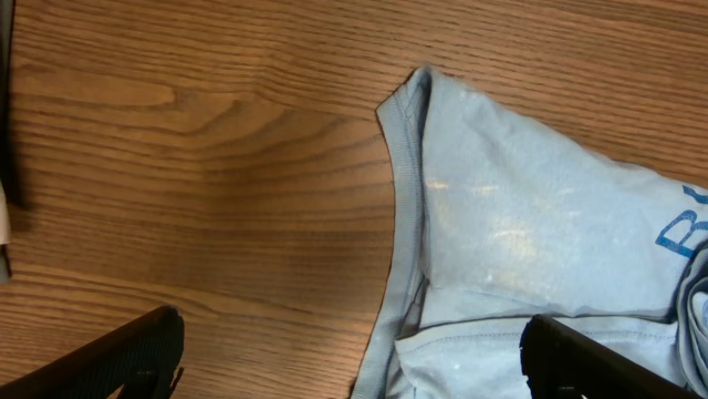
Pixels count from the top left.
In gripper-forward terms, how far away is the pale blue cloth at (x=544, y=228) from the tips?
116 millimetres.
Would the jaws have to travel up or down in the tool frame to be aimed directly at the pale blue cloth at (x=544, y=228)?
Down.
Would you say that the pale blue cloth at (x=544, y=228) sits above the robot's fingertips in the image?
Yes.
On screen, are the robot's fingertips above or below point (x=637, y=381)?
Above.
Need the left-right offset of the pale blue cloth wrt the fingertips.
Right: 114 millimetres.
